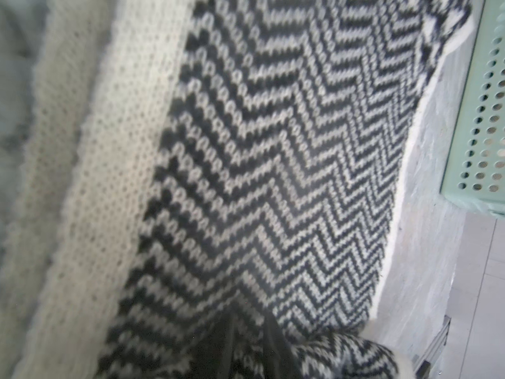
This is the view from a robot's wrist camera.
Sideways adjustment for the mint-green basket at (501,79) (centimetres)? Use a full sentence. Centering the tool tip on the mint-green basket at (501,79) calls for a sideways translation of 32.4cm right.
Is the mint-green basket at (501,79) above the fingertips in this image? Yes.
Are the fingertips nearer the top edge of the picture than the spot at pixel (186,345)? Yes.
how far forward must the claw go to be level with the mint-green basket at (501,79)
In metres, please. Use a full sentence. Looking down the gripper's axis, the fingertips are behind the mint-green basket at (501,79) by 0.246m.
